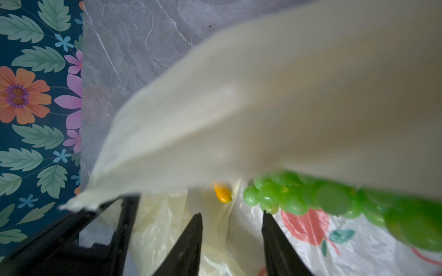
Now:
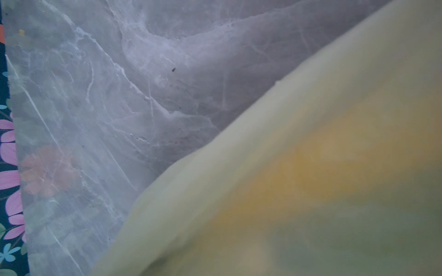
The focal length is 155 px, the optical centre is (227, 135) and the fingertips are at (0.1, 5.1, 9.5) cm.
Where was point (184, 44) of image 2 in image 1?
[219, 10]
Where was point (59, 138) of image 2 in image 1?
[119, 69]
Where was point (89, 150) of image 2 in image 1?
[141, 79]
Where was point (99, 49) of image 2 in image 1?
[160, 7]
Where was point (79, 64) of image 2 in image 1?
[143, 16]
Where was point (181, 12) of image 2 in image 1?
out of view
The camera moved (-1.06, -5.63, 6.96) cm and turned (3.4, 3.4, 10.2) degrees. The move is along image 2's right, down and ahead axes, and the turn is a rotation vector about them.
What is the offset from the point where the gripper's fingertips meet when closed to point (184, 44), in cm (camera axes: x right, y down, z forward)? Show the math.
In image 1: (219, 10)
Lens distortion: small, but non-square pixels can throw off triangulation
Depth by eye ≈ 11.4 cm
Right of the camera ≈ -3.2 cm
Down from the camera ≈ -6.2 cm
From the fingertips = (right, down, depth) - fingertips = (-3.2, -6.2, 11.4) - (0.1, 5.1, 9.5) = (-3.3, -11.3, 1.9) cm
Between the fingers? no
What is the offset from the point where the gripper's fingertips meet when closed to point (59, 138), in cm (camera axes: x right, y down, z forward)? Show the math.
In image 1: (119, 69)
Lens distortion: small, but non-square pixels can throw off triangulation
Depth by eye ≈ 18.6 cm
Right of the camera = (x - centre x) × depth / focal length = (59 - 227) × 18.6 / 155 = -20.2 cm
Down from the camera = (y - centre y) × depth / focal length = (138 - 135) × 18.6 / 155 = 0.4 cm
From the fingertips = (right, down, depth) - fingertips = (-20.2, 0.4, 18.6) - (0.1, 5.1, 9.5) = (-20.3, -4.7, 9.1) cm
Between the fingers? no
